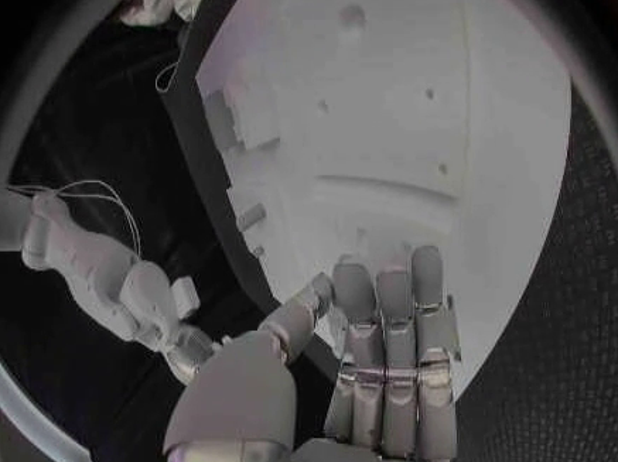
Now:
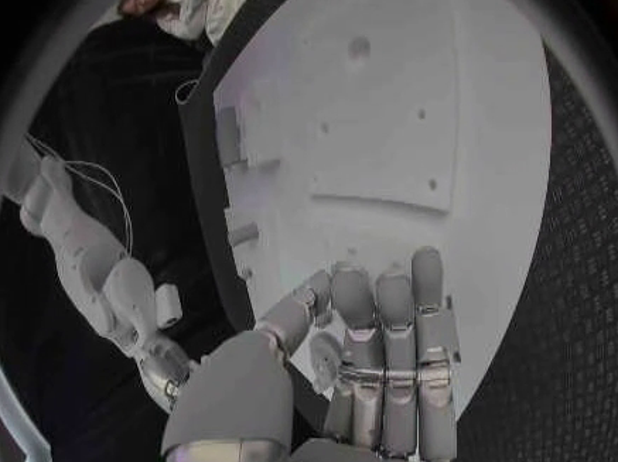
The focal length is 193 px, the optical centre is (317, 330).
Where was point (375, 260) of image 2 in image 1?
[386, 242]
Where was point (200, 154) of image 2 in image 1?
[193, 138]
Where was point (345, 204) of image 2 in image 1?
[353, 184]
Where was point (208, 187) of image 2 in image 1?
[207, 169]
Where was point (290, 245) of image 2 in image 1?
[299, 223]
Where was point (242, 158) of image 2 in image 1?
[238, 140]
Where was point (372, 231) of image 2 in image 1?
[382, 212]
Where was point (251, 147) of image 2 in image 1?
[246, 129]
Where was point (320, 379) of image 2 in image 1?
[339, 346]
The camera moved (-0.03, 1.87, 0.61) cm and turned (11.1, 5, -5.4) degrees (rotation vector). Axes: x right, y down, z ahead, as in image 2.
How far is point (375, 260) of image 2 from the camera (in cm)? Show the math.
Match in image 1: (386, 242)
Lens distortion: too large to triangulate
Depth ≈ 12.4 cm
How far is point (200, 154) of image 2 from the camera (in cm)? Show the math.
Match in image 1: (193, 138)
Lens distortion: too large to triangulate
Depth ≈ 31.3 cm
